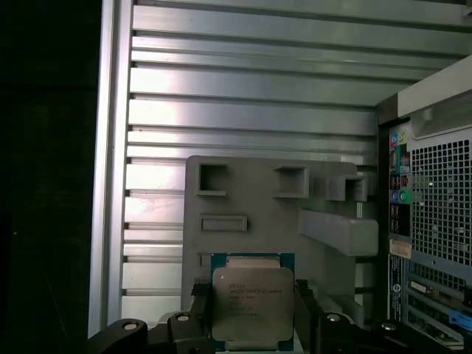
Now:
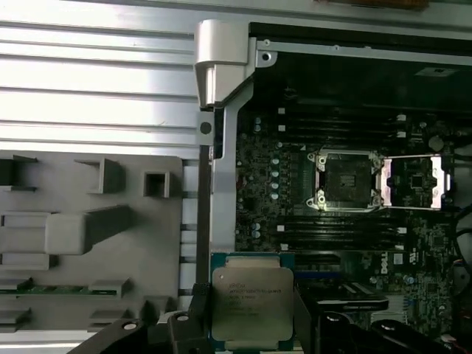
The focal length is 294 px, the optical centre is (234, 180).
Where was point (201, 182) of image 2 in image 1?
[380, 187]
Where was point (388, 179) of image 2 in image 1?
out of view
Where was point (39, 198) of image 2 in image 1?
[230, 202]
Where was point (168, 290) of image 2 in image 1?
[346, 289]
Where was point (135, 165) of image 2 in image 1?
[316, 171]
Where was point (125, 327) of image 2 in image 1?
on the gripper
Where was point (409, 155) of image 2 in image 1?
out of view
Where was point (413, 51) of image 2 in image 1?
out of view
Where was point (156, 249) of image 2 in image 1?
[336, 250]
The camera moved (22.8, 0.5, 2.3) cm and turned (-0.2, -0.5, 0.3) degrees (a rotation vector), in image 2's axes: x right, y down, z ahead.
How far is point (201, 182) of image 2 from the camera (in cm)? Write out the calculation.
Same point in image 1: (380, 187)
Lens distortion: small
Without the rotation = (380, 187) rotated by (0.2, 0.5, -0.3) degrees = (383, 185)
Disparity in x = 383 − 201 = 182 px
Pixels from centre = 383 − 234 = 149 px
Depth = (focal length × move right − pixels from centre × move ahead) / disparity = (294 × 22.8 − 149 × 2.3) / 182 = (6703.2 − 342.7) / 182 = 6360.5 / 182 = 34.9 cm
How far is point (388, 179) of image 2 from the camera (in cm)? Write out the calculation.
Same point in image 1: out of view, so can't triangulate
Estimated depth ≈ 35.3 cm
